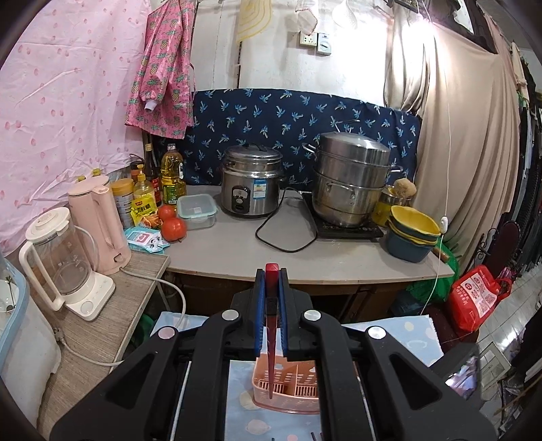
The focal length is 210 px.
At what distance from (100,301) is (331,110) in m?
1.12

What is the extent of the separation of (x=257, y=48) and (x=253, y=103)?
1.152 ft

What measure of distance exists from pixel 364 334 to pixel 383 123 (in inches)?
43.76

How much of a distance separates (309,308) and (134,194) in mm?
788

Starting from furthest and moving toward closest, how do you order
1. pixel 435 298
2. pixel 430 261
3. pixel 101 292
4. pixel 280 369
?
pixel 435 298, pixel 430 261, pixel 101 292, pixel 280 369

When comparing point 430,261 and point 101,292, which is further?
point 430,261

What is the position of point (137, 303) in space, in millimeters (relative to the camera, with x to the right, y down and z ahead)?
(-315, 195, 388)

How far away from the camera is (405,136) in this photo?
85.8cm

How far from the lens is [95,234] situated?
0.38 m

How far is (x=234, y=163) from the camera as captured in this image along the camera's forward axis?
74.6 centimetres

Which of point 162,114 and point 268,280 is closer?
point 268,280

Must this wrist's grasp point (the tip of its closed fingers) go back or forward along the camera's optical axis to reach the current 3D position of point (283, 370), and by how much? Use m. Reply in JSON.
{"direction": "forward", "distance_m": 0.149}

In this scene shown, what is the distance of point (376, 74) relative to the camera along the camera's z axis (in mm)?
857

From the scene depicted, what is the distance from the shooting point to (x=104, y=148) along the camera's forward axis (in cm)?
61.9

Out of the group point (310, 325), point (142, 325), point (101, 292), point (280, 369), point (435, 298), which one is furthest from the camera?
point (435, 298)

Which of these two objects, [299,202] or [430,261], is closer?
[430,261]

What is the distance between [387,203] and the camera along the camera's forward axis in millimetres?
841

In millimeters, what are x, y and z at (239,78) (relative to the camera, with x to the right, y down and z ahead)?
(-165, -735, 892)

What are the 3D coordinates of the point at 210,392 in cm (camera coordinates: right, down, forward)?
(-1.6, 4.7, 4.0)

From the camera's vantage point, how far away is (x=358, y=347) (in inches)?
2.53

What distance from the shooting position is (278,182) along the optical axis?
0.82 meters

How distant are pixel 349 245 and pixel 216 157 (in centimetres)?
76.6

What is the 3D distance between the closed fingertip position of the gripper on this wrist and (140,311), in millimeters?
425

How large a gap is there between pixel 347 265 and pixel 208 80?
108.2 cm

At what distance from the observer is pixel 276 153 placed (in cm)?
79.1

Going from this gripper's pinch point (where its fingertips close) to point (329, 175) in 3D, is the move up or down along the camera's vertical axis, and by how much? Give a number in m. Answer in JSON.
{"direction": "up", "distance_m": 0.189}

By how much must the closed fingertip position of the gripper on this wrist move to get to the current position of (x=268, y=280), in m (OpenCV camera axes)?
(-0.002, -0.001, -0.017)
